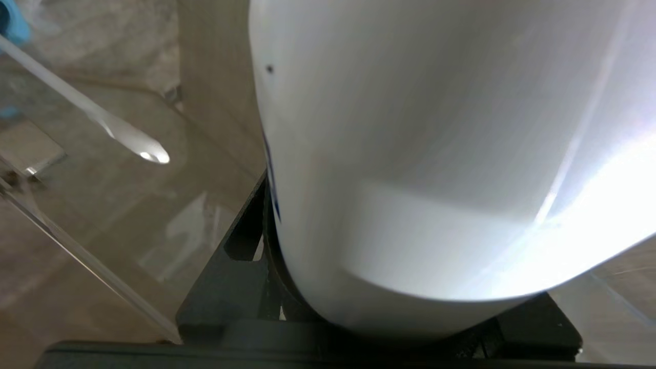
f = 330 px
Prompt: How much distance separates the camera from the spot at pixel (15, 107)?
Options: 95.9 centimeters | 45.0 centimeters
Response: 45.0 centimeters

